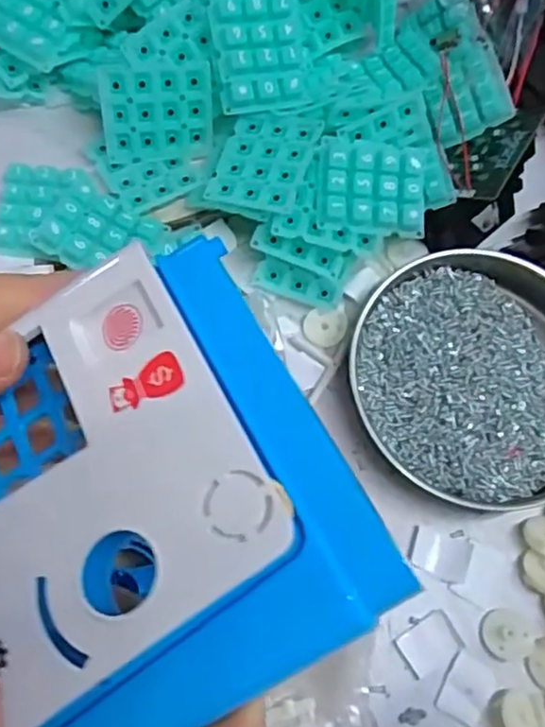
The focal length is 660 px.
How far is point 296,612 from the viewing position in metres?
0.171

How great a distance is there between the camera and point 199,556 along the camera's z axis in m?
0.165

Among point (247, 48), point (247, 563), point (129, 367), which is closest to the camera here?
point (247, 563)

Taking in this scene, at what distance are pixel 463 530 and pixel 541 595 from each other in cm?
4.6

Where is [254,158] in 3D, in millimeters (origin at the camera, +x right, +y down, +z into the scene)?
(-10, -111, 361)

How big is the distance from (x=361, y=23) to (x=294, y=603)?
0.371 m

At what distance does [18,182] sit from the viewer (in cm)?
35.7

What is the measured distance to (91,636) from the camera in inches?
6.35

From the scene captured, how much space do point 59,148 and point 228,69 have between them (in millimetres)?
108

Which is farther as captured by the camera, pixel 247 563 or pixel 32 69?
pixel 32 69

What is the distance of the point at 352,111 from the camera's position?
1.179ft

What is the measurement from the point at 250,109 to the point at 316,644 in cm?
28.8

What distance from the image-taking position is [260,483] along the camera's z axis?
17.1 cm

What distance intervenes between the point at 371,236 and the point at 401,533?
0.156m

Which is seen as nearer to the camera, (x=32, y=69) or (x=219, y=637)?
(x=219, y=637)

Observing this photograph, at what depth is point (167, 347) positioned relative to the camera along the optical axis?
0.624ft

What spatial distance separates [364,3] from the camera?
405mm

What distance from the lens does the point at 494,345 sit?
1.211ft

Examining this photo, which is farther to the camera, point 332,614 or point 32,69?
point 32,69

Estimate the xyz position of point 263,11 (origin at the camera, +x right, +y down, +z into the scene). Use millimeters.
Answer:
(-5, -188, 357)

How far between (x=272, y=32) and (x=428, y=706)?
347 millimetres

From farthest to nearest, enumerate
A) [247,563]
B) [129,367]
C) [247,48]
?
[247,48] → [129,367] → [247,563]

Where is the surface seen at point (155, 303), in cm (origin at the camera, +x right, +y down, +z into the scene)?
(-3.6, -1.8, 19.7)
